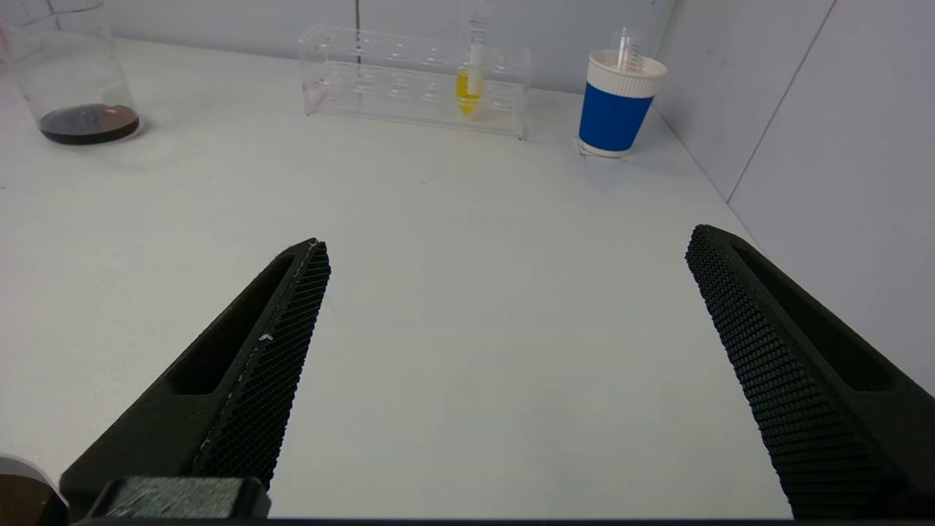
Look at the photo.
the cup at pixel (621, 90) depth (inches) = 18.0
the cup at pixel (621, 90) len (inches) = 3.5
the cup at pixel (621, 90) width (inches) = 2.5
